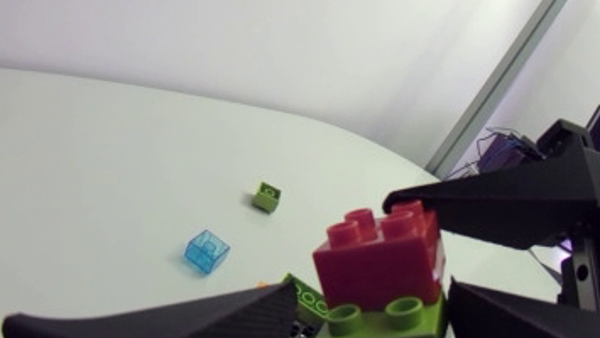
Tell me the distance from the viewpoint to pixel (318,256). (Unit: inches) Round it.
It's about 4 in away.

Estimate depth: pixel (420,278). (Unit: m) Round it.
Roughly 0.09 m.

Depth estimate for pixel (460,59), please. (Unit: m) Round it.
Around 1.20 m.

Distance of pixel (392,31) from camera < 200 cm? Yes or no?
yes

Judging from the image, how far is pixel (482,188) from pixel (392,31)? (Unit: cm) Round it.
My estimate is 92 cm.

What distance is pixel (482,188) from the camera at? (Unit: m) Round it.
I'd say 0.12 m.

